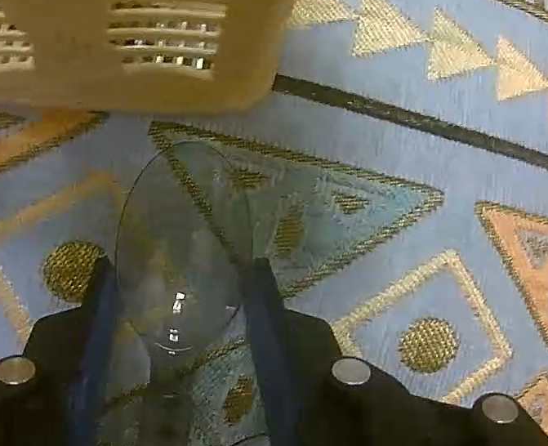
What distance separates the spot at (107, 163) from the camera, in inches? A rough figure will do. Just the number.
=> 5
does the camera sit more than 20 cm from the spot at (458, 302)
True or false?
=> False
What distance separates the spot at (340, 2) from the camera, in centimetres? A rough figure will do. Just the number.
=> 15
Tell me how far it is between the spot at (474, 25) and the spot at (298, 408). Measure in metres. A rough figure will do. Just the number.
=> 0.15
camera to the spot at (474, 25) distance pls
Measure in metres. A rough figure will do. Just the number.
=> 0.16
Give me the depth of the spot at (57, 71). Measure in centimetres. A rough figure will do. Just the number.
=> 11
